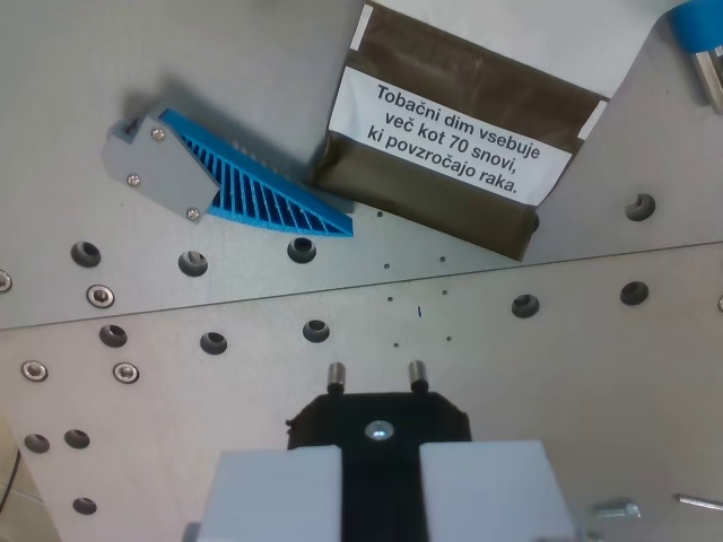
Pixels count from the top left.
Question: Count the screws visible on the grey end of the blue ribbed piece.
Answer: Three screws

Question: Let me check the distance from the grey metal plate located at 588,373 to the point located at 164,172.
Answer: 31.5 cm

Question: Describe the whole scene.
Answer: Two metal plates with holes and screws meet along a seam that runs across the view. A brown and white pouch and a blue ribbed part with a grey end lie on the upper plate, and a blue-topped object is partly visible at the top right. The gripper comes in from the bottom edge, and some loose metal hardware lies at the bottom right.

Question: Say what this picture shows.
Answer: A gripper is over a metal surface with drilled holes, on which lie a brown and white pouch with a printed label and a blue ribbed piece with a grey end.

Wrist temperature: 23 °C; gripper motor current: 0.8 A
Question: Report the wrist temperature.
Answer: The wrist temperature is 23 °C.

